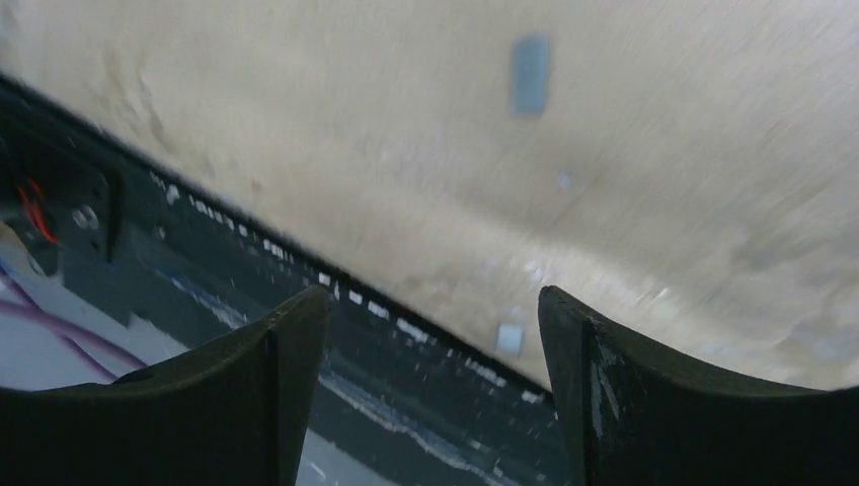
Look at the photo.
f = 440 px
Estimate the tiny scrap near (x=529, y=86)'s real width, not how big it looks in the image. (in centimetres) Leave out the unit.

1.4

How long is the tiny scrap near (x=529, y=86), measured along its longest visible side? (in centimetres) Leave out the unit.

3.0

